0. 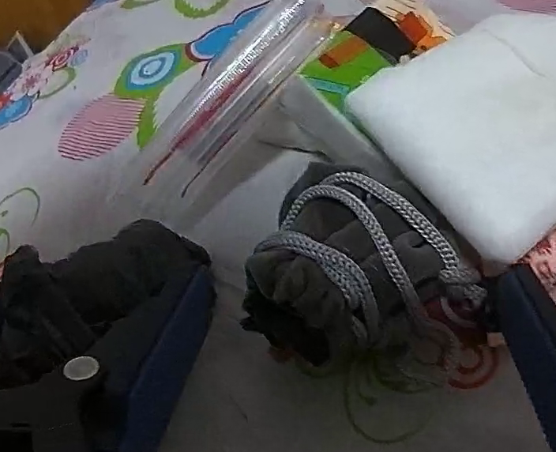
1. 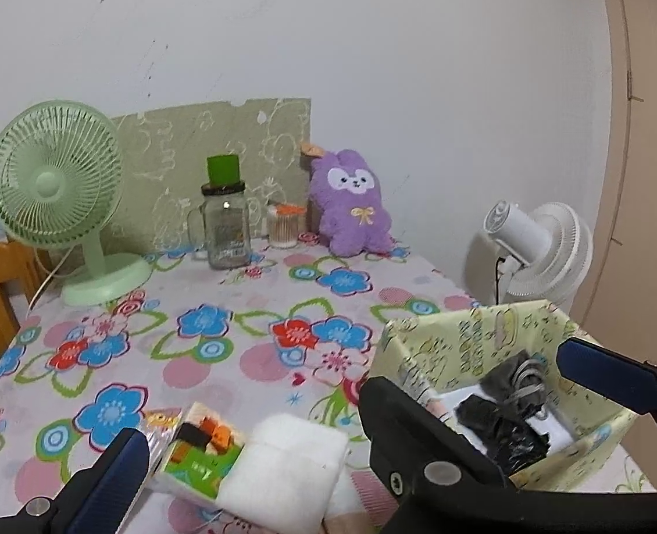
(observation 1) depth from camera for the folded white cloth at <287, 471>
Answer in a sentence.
Relative to the camera, the folded white cloth at <287, 471> sits at a depth of 20.4 centimeters.
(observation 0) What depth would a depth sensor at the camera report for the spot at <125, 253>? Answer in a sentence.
The depth at the spot at <125, 253> is 14.8 centimeters.
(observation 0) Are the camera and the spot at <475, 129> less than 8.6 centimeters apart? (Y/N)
N
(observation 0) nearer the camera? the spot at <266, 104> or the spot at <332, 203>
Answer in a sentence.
Looking at the spot at <266, 104> and the spot at <332, 203>, what sits nearer the lens is the spot at <332, 203>.
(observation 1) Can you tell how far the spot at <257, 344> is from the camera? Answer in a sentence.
Seen from the camera, the spot at <257, 344> lies at a depth of 39.4 centimeters.
